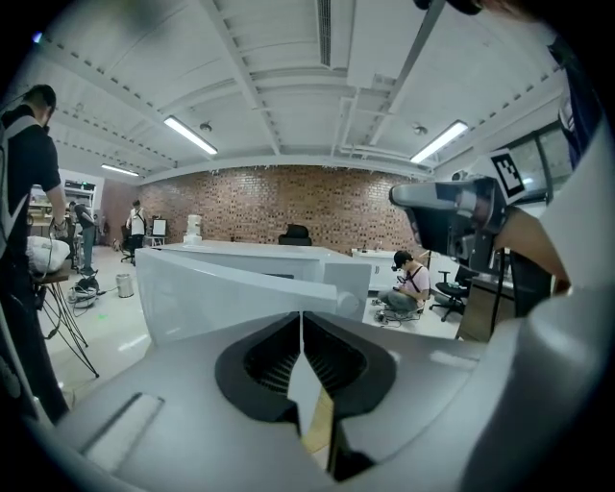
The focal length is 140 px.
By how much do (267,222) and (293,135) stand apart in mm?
1775

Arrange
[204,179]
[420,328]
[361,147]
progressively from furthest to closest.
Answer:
[204,179] > [361,147] > [420,328]

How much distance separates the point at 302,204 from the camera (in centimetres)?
281.5

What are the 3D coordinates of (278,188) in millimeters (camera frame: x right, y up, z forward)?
(-487, 1147, 2824)

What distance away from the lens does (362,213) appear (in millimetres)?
2752

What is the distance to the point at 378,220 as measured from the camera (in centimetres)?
273.3

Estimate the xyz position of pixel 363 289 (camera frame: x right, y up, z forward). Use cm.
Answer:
(11.4, -8.3, 25.2)

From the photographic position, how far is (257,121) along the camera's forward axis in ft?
6.455

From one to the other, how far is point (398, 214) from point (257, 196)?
116.85 inches

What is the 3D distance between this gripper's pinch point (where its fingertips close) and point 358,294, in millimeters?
175

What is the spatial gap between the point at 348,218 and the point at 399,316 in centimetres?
193.1

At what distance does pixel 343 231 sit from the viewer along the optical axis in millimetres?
2796

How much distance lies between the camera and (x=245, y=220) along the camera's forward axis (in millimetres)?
2897

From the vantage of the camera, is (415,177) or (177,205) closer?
(415,177)

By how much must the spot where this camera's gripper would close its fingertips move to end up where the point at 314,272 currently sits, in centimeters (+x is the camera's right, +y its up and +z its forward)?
(1.5, 0.3, 15.5)

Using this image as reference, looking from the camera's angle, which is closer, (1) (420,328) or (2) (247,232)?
(1) (420,328)

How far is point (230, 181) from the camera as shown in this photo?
113.29 inches

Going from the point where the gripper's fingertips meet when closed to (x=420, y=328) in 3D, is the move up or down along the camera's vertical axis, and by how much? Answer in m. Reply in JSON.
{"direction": "down", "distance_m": 1.028}

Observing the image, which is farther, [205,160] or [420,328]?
[205,160]

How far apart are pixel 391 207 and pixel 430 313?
2.119 m

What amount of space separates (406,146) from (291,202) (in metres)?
2.577

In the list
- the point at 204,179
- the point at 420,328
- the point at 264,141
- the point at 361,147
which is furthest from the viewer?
the point at 204,179

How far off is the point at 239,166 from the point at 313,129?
173.7cm

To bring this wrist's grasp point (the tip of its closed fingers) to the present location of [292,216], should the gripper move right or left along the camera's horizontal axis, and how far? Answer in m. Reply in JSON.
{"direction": "left", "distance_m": 0.198}

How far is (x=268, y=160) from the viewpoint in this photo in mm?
2774

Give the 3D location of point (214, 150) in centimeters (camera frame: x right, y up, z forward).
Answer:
(-160.3, 174.5, 215.9)

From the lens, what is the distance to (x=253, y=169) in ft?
9.309
